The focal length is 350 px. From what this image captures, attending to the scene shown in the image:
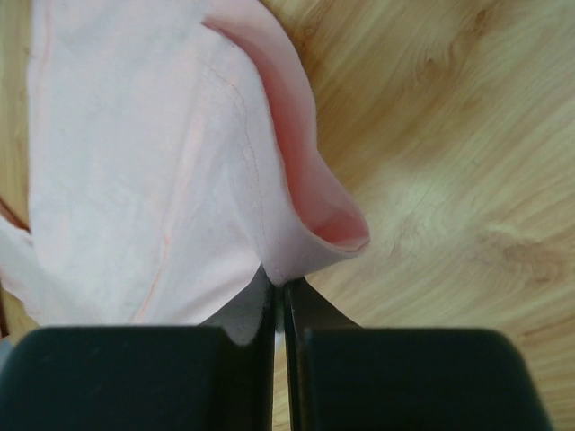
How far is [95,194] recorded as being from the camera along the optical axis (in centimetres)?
31.5

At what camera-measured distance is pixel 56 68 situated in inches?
10.25

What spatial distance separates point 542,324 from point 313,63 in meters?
0.173

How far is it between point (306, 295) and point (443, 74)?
0.363ft

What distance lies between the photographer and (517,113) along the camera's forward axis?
0.449 feet

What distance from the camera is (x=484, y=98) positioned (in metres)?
0.140

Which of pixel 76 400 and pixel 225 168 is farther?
pixel 225 168

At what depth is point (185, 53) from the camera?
0.196 m

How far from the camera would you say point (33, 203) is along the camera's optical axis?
1.253ft

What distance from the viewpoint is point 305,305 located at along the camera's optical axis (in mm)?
88

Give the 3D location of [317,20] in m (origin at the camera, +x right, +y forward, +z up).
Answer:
(0.015, 0.157, 0.088)

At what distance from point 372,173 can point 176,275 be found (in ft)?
0.667

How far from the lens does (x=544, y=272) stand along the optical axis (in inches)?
6.30

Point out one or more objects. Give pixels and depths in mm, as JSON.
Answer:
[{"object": "hem", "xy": [280, 275], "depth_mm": 113}]

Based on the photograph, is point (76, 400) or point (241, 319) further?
point (241, 319)

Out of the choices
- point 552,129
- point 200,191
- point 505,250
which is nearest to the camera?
point 552,129

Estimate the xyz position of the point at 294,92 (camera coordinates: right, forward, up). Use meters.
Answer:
(0.005, 0.174, 0.061)

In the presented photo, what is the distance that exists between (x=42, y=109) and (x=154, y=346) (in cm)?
34.1
